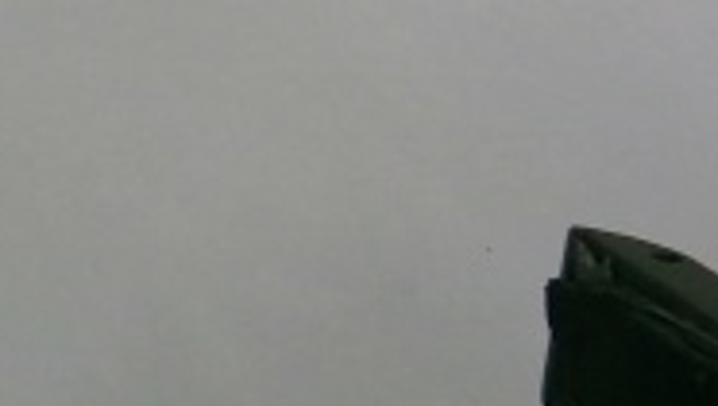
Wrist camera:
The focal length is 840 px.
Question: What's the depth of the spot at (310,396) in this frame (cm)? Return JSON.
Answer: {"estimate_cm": 22.4}

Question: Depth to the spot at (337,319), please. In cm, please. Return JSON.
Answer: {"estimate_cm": 24.4}

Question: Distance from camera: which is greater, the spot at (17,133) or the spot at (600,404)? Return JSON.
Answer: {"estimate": "spot at (17,133)"}

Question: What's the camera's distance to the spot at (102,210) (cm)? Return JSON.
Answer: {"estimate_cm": 26.3}

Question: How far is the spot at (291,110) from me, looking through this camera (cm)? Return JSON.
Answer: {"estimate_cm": 30.5}

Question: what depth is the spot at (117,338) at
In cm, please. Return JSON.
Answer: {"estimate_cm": 23.0}

